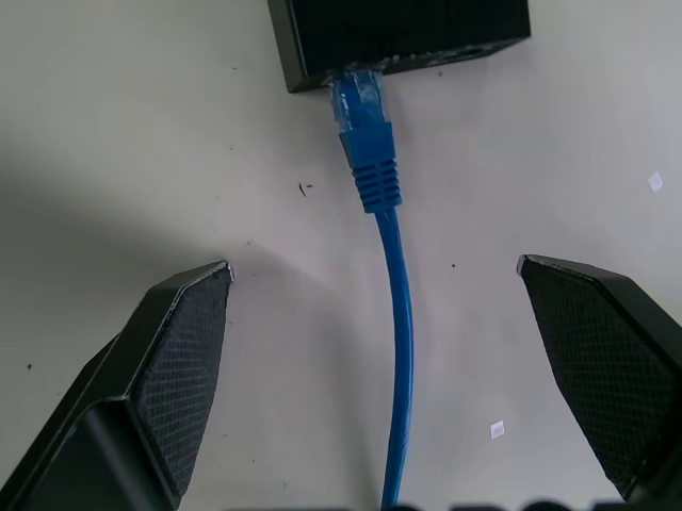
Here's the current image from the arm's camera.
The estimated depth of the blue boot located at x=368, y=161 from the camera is 9.6 cm.
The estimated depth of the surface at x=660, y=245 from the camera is 14.1 cm.
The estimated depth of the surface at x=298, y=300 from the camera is 11.0 cm.
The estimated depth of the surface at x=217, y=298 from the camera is 9.1 cm.
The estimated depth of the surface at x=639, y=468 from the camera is 6.5 cm.
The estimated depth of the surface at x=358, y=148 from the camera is 9.5 cm.
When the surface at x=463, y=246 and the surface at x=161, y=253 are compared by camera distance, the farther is the surface at x=463, y=246.
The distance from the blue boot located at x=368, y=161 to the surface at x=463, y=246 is 4.2 cm.
